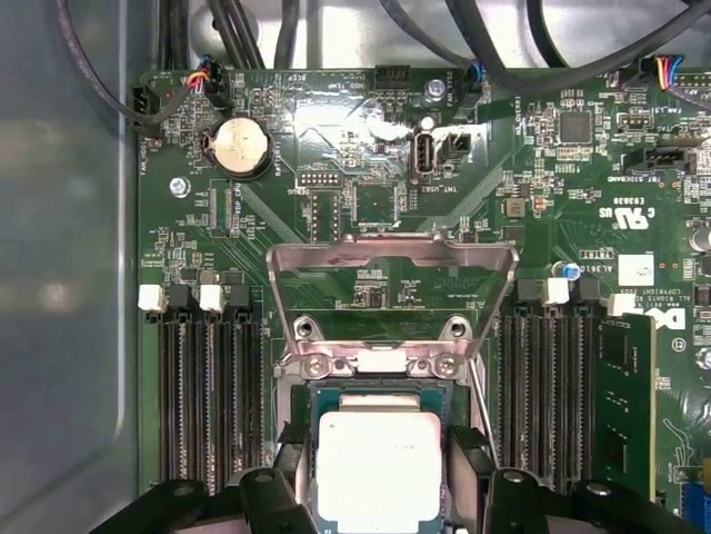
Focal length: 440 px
<question>For this image, determine the depth of the surface at <399, 22>. (in millimetres)</question>
<answer>116 mm.</answer>
<question>How far is the cpu at pixel <378, 462> located from the load plate at pixel <333, 254>? (in millimetres)</question>
<answer>75 mm.</answer>
<question>How far away does the load plate at pixel <333, 254> sit from the point where this was shot? (in millimetres)</question>
<answer>164 mm.</answer>
<question>Tell me the distance from the viewpoint to the surface at <220, 124>. (in millimetres)</question>
<answer>160 mm.</answer>
<question>Which has the larger distance to the camera, the surface at <239, 505> or the cpu at pixel <378, 462>?</question>
<answer>The cpu at pixel <378, 462>.</answer>
<question>Looking at this photo, what's the depth of the surface at <162, 492>? (in millimetres)</question>
<answer>100 mm.</answer>
<question>Using depth, how far is the surface at <239, 505> from the surface at <162, 492>? (in millimetres)</question>
<answer>18 mm.</answer>
<question>I'd like the distance from the camera to the surface at <59, 31>. (in millimetres)</question>
<answer>126 mm.</answer>
